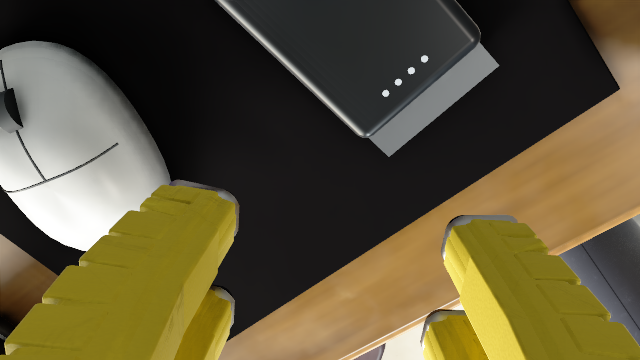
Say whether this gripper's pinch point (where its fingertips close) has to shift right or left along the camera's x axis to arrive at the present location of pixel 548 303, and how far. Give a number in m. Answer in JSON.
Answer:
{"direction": "right", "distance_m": 0.041}

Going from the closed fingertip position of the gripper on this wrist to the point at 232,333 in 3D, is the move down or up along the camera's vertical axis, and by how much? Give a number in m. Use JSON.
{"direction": "down", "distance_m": 0.056}

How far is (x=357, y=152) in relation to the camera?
236mm

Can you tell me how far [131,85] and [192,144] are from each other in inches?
1.36

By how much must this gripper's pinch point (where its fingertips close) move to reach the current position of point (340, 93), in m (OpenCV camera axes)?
(0.003, -0.058, 0.051)

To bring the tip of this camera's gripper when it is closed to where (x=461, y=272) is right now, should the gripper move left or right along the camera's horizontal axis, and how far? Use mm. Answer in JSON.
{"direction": "right", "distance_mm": 29}

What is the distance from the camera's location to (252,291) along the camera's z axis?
10.88 inches

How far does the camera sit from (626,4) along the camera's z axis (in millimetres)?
207

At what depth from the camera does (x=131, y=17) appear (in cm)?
20.8

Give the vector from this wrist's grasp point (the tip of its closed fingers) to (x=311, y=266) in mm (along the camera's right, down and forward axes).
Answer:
(-8, 16, 124)

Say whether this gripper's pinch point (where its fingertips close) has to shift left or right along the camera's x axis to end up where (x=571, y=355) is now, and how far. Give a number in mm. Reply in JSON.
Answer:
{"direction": "right", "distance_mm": 39}

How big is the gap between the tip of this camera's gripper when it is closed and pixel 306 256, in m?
0.12

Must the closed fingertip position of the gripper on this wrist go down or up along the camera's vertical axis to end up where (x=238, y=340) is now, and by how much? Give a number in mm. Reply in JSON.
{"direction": "down", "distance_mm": 61}

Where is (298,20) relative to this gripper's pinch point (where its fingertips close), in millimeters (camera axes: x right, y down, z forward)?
(-11, -81, 38)

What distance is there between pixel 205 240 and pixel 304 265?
6.13 inches

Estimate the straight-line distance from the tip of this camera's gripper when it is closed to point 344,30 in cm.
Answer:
8.7

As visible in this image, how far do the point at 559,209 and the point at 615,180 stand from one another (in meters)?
0.03

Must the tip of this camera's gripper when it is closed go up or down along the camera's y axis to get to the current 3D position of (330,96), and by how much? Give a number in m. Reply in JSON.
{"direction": "up", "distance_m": 0.057}

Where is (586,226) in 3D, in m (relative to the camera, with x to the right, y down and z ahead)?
(0.127, 0.022, 0.258)

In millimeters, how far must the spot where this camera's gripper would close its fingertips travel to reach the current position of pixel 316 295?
141
